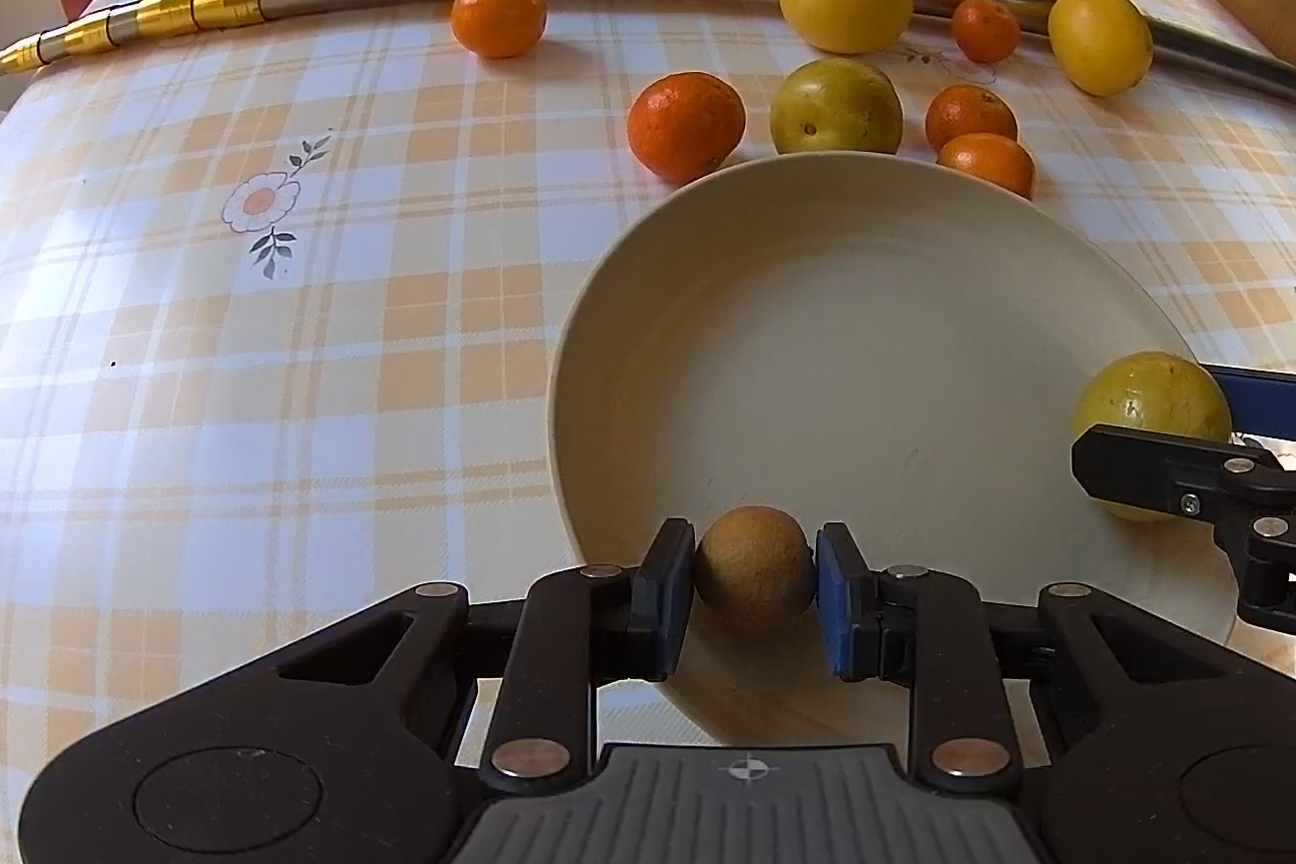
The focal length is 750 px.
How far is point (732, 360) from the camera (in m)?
0.208
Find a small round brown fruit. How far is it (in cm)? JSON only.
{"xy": [755, 561], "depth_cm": 13.7}
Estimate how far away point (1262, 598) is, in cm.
10.7
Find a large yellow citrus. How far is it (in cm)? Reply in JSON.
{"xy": [1099, 34], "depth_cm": 32.0}
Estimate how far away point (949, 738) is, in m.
0.063
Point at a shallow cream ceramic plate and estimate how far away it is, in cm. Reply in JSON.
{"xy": [866, 341], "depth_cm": 22.0}
